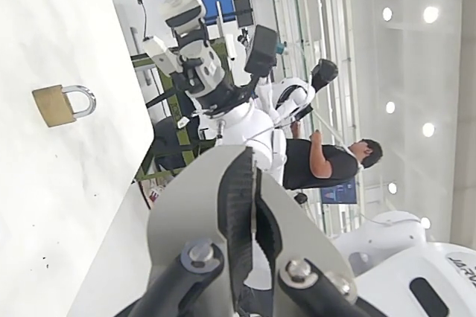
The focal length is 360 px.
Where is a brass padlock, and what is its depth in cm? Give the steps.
Position in the image: (53, 104)
Opposite edges: (61, 85), (69, 122)
Apparent size = √((69 - 61)² + (122 - 85)²) = 38 px
True size ≈ 4.2 cm
Distance from the camera = focal length · true size / apparent size = 360 · 4.2 / 38 = 39.8 cm
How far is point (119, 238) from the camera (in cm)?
204.6
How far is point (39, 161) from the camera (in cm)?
38.4
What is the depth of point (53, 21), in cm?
46.5
